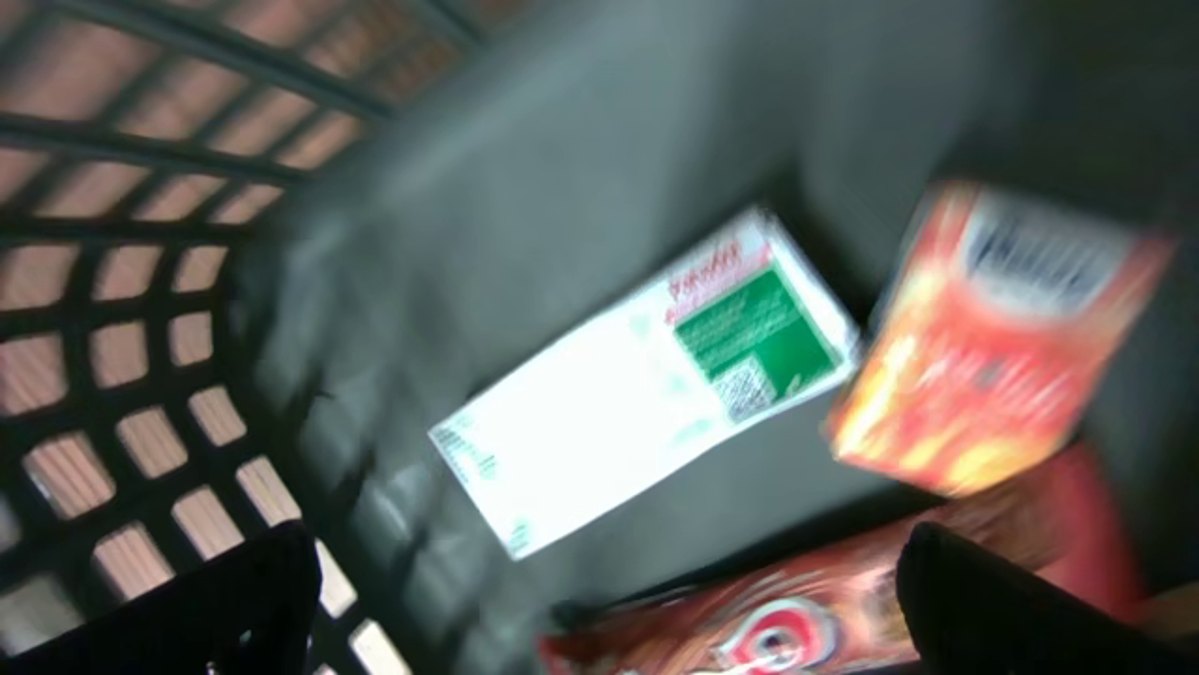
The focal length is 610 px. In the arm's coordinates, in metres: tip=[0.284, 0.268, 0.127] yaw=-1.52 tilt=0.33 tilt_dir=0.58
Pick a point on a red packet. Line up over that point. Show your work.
Red packet: pixel (806, 610)
Going straight down, the gripper lands at: (648, 406)
Offset right in the picture: about 0.047 m
Offset up in the picture: about -0.057 m
Picture right, in the arm's axes = (cos(yaw), sin(yaw)) = (cos(-1.52), sin(-1.52)) = (0.051, -0.999)
Picture up, in the arm's axes = (-sin(yaw), cos(yaw)) = (0.999, 0.051)
Move = offset right * picture right + offset up * picture up = 0.047 * (0.051, -0.999) + (-0.057) * (0.999, 0.051) = (-0.055, -0.050) m
Goal = tip + move = (0.284, 0.268) + (-0.055, -0.050) = (0.229, 0.218) m
Distance to move = sqrt((-0.055)^2 + (-0.050)^2) = 0.074 m
Lined up before the move (within 0.02 m)? 0.074 >= 0.02, so no
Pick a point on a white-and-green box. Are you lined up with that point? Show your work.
White-and-green box: pixel (647, 377)
Going straight down, the gripper lands at: (648, 406)
Offset right in the picture: about -0.001 m
Offset up in the picture: about 0.008 m
Picture right, in the arm's axes = (cos(yaw), sin(yaw)) = (cos(-1.52), sin(-1.52)) = (0.051, -0.999)
Picture up, in the arm's axes = (-sin(yaw), cos(yaw)) = (0.999, 0.051)
Move = offset right * picture right + offset up * picture up = -0.001 * (0.051, -0.999) + 0.008 * (0.999, 0.051) = (0.008, 0.001) m
Goal = tip + move = (0.284, 0.268) + (0.008, 0.001) = (0.292, 0.269) m
Distance to move = sqrt(0.008^2 + 0.001^2) = 0.008 m
Lined up (within 0.02 m)? 0.008 < 0.02, so yes
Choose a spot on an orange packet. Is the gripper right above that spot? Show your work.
Orange packet: pixel (993, 327)
Going straight down, the gripper lands at: (648, 406)
Offset right in the picture: about 0.085 m
Offset up in the picture: about 0.027 m
Picture right, in the arm's axes = (cos(yaw), sin(yaw)) = (cos(-1.52), sin(-1.52)) = (0.051, -0.999)
Picture up, in the arm's axes = (-sin(yaw), cos(yaw)) = (0.999, 0.051)
Move = offset right * picture right + offset up * picture up = 0.085 * (0.051, -0.999) + 0.027 * (0.999, 0.051) = (0.031, -0.084) m
Goal = tip + move = (0.284, 0.268) + (0.031, -0.084) = (0.315, 0.184) m
Distance to move = sqrt(0.031^2 + (-0.084)^2) = 0.090 m
Lined up (within 0.02 m)? 0.090 >= 0.02, so no
